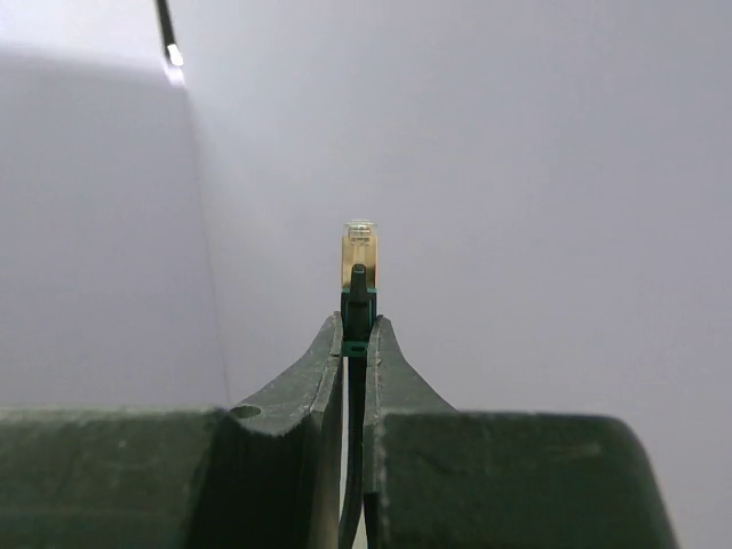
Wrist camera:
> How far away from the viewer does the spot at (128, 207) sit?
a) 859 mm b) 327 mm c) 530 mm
a)
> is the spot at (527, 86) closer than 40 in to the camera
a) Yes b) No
a)
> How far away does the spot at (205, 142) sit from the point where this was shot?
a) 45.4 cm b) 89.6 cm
b)
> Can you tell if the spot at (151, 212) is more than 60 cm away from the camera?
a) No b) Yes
b)
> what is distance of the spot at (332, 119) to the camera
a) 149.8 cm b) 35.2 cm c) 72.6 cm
c)
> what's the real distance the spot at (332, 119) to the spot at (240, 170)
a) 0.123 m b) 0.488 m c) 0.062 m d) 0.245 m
d)
